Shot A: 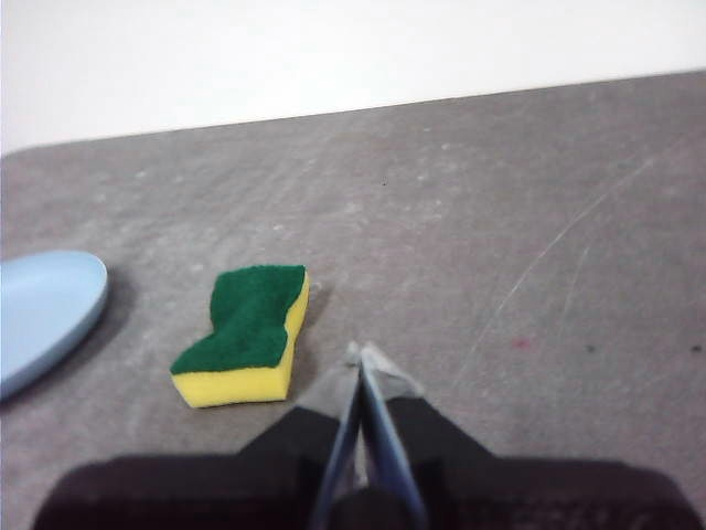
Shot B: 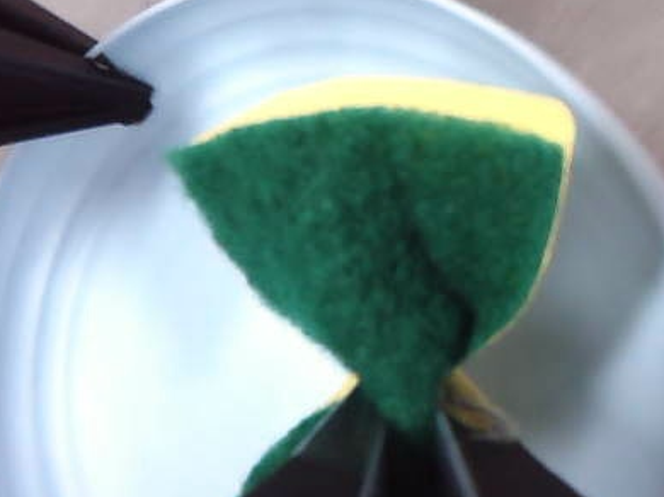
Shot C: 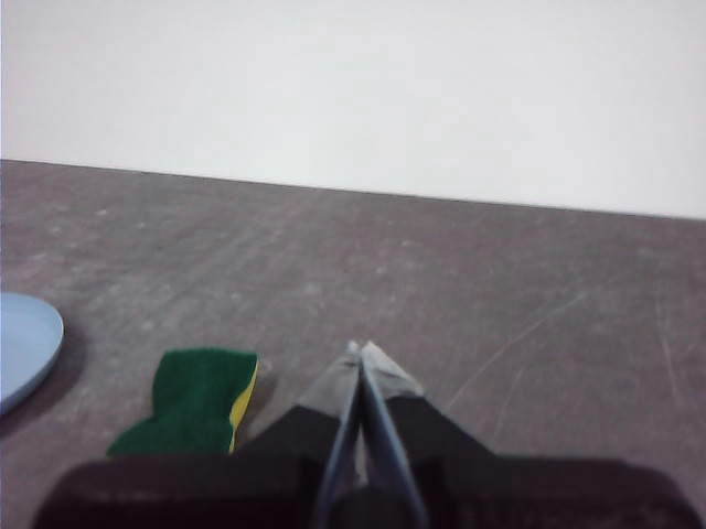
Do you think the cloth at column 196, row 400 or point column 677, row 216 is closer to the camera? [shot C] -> The cloth at column 196, row 400 is nearer the lens.
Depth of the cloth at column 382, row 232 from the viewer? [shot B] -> Looks like 113 millimeters.
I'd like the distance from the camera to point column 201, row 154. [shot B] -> The camera is 124 millimeters from point column 201, row 154.
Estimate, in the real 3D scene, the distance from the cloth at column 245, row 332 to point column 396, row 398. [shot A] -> They're about 216 millimeters apart.
